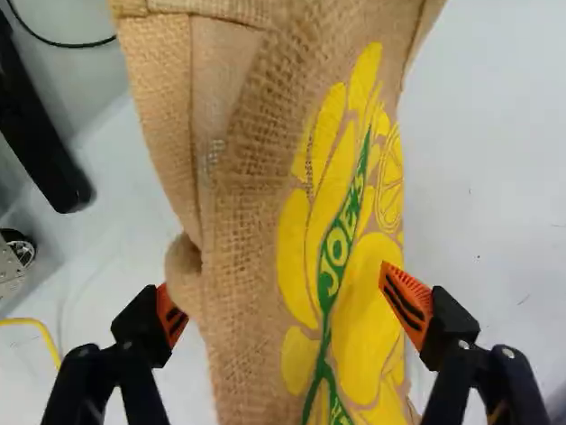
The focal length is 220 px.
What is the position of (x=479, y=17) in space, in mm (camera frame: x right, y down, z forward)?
(250, -250, 259)

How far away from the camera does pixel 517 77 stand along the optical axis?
0.259m

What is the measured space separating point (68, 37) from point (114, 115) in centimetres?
16.6

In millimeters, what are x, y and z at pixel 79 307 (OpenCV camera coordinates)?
(-420, 196, 447)

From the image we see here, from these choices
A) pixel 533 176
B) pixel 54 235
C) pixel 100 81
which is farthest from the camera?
pixel 54 235

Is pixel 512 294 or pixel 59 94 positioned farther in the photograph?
pixel 59 94

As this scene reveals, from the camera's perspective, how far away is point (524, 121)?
26.3 centimetres

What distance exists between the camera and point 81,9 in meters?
0.366

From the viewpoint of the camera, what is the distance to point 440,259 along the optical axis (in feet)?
1.001

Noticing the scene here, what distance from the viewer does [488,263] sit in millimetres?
292

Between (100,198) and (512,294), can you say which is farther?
(100,198)

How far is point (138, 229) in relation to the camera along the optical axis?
1.297 ft

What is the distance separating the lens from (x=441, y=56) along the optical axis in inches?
10.81

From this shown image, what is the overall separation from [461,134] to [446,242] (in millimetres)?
149

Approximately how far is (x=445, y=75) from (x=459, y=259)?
0.834ft

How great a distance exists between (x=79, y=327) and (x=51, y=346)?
0.354 feet

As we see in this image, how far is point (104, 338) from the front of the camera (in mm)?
444

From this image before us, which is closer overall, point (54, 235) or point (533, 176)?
point (533, 176)

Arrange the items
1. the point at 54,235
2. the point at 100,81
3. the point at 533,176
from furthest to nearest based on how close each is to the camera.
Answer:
the point at 54,235, the point at 100,81, the point at 533,176

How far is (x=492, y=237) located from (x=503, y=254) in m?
0.031

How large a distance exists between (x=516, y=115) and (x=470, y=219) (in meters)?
0.147

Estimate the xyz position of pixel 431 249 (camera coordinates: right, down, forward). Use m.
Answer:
(0.219, 0.055, 0.306)

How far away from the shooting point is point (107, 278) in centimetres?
42.2
